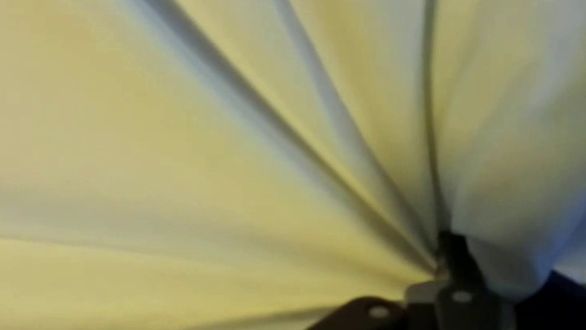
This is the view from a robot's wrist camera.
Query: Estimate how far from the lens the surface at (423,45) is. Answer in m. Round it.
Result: 0.15m.
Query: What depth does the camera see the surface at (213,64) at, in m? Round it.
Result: 0.16m.
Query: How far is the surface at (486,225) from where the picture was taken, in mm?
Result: 147mm.
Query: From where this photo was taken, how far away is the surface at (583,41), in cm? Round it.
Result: 14cm.
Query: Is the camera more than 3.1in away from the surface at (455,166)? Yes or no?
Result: Yes.
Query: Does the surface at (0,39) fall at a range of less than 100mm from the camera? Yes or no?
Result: No.
